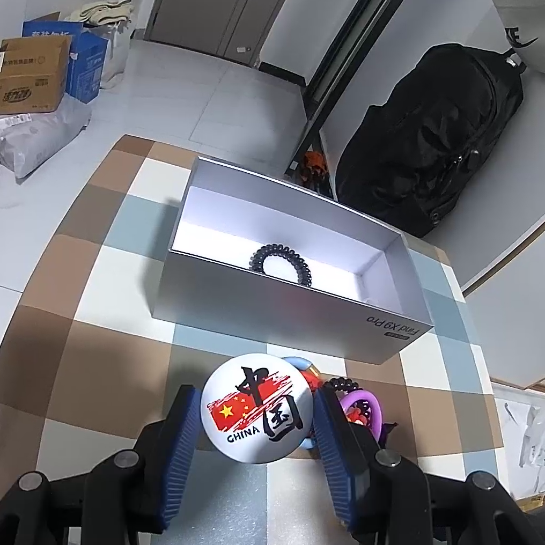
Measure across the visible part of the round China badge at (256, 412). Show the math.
Physical size ≈ 4.1 cm
Opposite edges: (256, 353), (256, 463)
Size in pixels = 463 − 353 = 110 px
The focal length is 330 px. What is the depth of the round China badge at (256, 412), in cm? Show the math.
Depth = focal length × physical size ÷ size in pixels = 330 × 4.1 ÷ 110 = 12.3 cm
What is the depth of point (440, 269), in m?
0.376
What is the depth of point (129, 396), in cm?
16.7
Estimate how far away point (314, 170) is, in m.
1.102
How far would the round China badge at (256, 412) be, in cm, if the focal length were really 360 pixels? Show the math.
Depth = focal length × physical size ÷ size in pixels = 360 × 4.1 ÷ 110 = 13.4 cm
